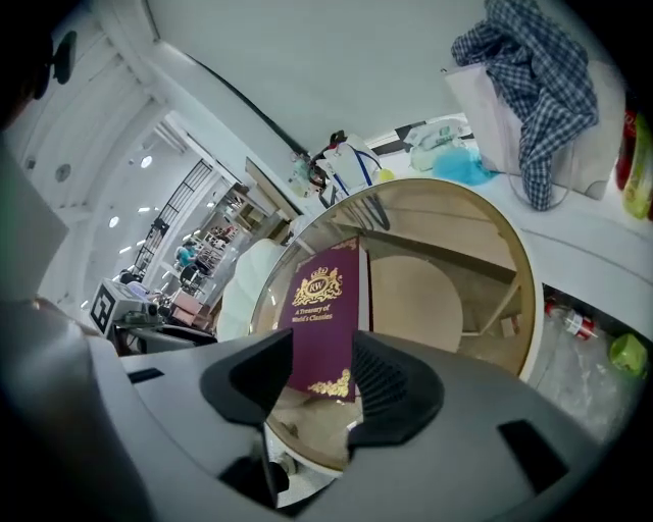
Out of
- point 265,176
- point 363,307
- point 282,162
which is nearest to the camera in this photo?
point 363,307

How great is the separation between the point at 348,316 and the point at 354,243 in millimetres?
116

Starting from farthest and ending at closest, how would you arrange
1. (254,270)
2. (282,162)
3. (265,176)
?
(265,176)
(282,162)
(254,270)

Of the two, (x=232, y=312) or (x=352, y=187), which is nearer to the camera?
(x=352, y=187)

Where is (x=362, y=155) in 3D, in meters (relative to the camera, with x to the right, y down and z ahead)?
(0.137, -0.359, 0.488)

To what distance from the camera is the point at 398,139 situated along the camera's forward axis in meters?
0.499

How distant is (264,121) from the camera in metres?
0.946

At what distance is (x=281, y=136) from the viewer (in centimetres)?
103.4

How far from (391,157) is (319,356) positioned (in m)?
0.770

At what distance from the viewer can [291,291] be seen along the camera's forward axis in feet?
0.784

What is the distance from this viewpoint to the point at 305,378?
0.148 m

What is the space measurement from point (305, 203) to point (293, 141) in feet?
1.730

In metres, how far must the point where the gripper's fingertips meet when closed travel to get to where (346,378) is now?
0.077

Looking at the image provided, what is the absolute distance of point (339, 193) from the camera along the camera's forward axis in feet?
2.386

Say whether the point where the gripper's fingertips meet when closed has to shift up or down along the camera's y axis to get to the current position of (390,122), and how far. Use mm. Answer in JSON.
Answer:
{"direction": "up", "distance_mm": 559}

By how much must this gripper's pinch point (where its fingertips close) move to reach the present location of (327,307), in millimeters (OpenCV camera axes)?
(10, 15, 90)

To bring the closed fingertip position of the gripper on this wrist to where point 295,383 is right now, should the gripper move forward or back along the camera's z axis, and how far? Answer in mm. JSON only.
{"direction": "forward", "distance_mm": 44}

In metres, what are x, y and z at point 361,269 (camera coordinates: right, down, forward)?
(0.050, 0.019, 0.202)

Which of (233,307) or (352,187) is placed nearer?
(352,187)

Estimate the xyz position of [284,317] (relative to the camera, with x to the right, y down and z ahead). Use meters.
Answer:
(-0.060, 0.093, 0.217)

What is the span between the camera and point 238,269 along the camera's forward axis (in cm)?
96.3

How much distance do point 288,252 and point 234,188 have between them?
7.168 feet

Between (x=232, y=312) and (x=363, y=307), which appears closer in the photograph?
(x=363, y=307)

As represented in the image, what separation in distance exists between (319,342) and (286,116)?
125.2 cm

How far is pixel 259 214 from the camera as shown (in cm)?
296.1

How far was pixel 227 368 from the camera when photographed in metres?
0.047

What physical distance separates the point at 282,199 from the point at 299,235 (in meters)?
1.305
